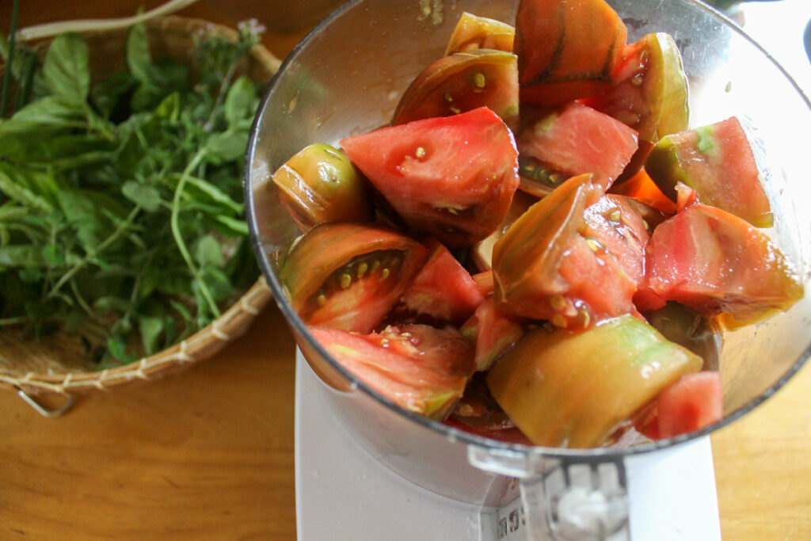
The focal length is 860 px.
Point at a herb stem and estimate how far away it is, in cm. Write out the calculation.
Position in the image: (180, 236)
Opposite edges: (192, 158), (215, 315)
Size in the image = √((215 - 192)² + (315 - 158)²) = 159 px
Actual size ≈ 6.8 cm
Depth = focal length × actual size / size in the image = 860 × 6.8 / 159 = 36.8 cm
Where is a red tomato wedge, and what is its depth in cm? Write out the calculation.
Position in the image: (443, 173)
Opposite edges: (342, 146), (515, 188)
Size in the image = √((515 - 342)² + (188 - 146)²) = 178 px
Actual size ≈ 5.1 cm
Depth = focal length × actual size / size in the image = 860 × 5.1 / 178 = 24.6 cm
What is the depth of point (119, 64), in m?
0.439
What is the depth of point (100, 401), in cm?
35.8
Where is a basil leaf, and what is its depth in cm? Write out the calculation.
Position in the image: (68, 67)
Opposite edges: (65, 33), (70, 102)
Size in the image = √((70 - 65)² + (102 - 33)²) = 69 px
Actual size ≈ 3.2 cm
Depth = focal length × actual size / size in the image = 860 × 3.2 / 69 = 39.9 cm
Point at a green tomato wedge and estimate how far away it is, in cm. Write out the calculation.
Position in the image: (584, 379)
Opposite edges: (497, 401), (697, 356)
Size in the image = √((697 - 497)² + (401 - 356)²) = 205 px
Actual size ≈ 5.1 cm
Depth = focal length × actual size / size in the image = 860 × 5.1 / 205 = 21.4 cm
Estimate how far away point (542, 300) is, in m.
0.221
